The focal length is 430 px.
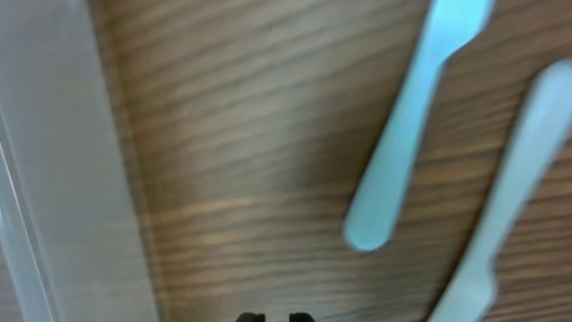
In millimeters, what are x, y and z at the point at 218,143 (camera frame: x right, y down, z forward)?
(-33, -8, 208)

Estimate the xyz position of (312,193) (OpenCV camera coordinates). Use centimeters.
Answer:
(1.3, 1.6, 20.9)

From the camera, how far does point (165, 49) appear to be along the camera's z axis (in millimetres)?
201

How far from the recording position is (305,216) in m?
0.211

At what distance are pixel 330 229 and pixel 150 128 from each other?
10.3cm

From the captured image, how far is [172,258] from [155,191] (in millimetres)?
38

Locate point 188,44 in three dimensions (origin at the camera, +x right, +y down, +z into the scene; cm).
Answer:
(-4.6, -5.4, 20.0)

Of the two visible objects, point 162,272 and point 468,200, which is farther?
point 162,272

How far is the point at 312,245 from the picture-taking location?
8.44 inches

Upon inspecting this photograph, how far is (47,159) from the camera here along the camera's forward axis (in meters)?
0.220

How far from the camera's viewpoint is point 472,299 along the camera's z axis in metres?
0.211

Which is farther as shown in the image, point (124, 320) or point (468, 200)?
point (124, 320)

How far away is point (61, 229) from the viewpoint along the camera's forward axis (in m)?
0.228

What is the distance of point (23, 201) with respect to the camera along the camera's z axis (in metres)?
0.227

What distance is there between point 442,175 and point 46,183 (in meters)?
0.202

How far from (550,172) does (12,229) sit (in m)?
0.277

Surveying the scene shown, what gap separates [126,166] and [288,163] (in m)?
0.084

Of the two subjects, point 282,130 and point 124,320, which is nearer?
point 282,130

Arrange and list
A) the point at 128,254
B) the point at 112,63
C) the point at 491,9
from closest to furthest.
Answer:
1. the point at 491,9
2. the point at 112,63
3. the point at 128,254

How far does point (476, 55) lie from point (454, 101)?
2.1 centimetres

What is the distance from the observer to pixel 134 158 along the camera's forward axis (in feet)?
0.705

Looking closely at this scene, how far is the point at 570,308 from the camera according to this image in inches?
8.15

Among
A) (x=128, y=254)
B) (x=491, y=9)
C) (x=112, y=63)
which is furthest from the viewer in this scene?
(x=128, y=254)
